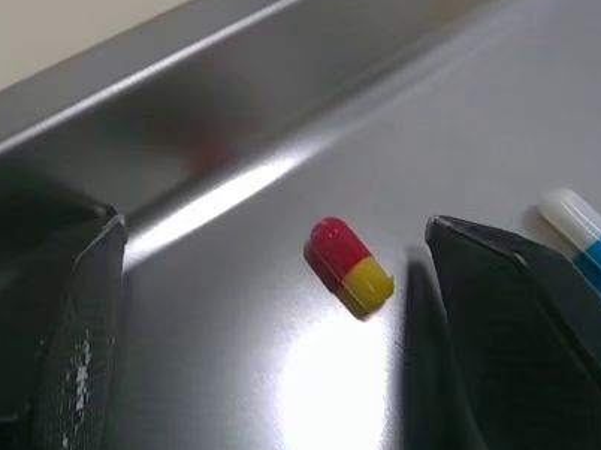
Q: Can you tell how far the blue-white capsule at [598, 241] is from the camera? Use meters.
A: About 0.112 m
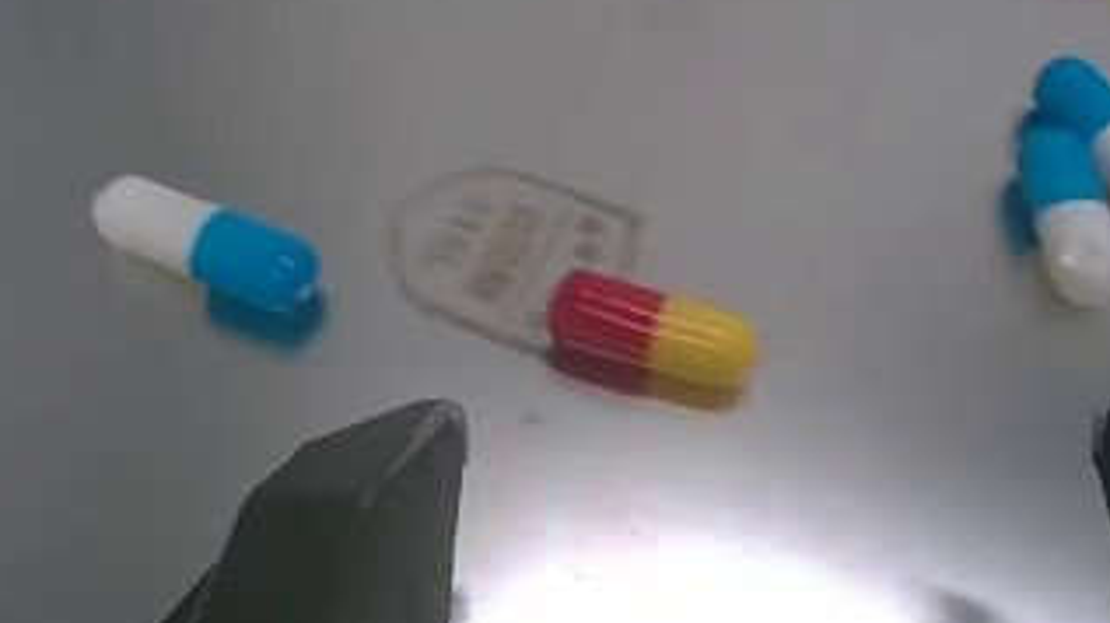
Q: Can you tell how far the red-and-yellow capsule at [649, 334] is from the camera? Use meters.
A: About 0.133 m
